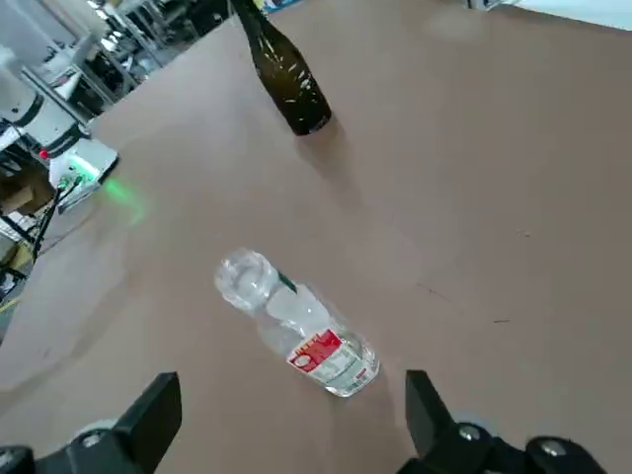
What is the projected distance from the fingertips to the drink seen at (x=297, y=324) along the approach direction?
The drink seen at (x=297, y=324) is 5.5 inches ahead.
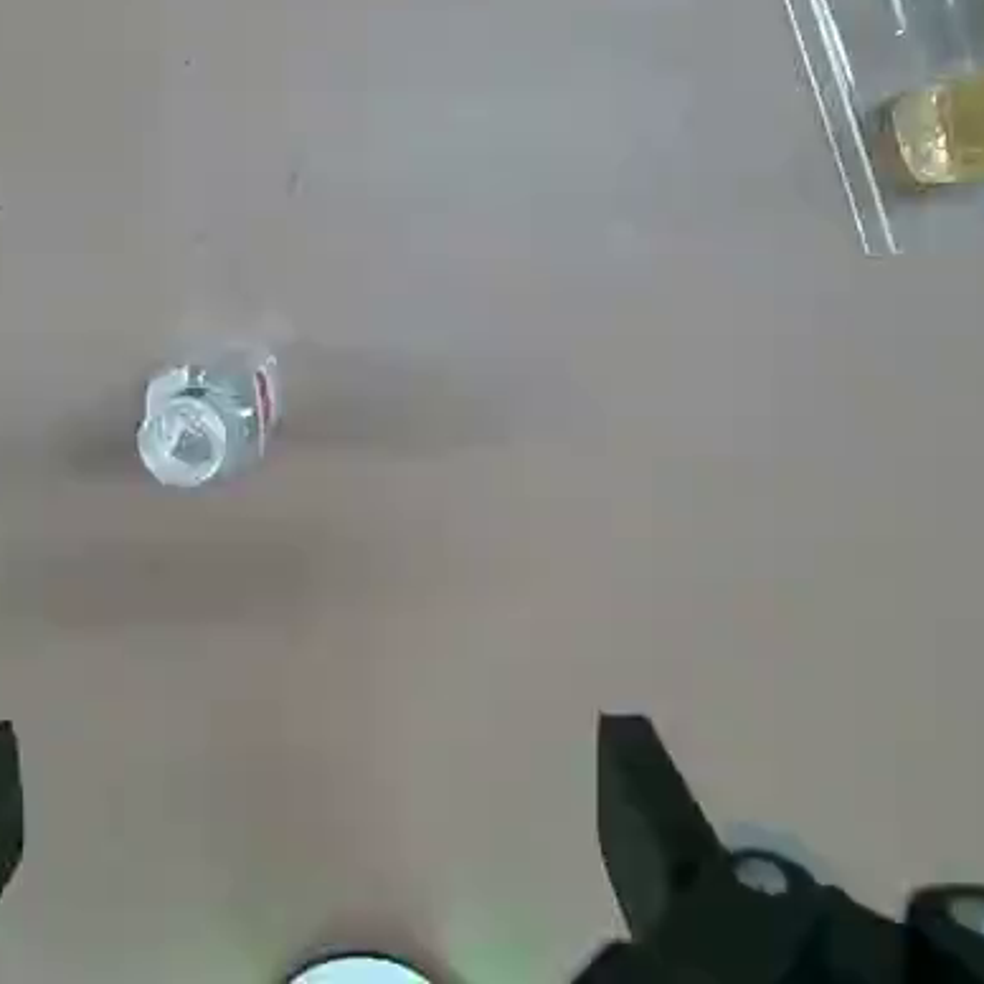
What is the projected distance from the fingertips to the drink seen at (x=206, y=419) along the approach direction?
The drink seen at (x=206, y=419) is 12.4 inches ahead.
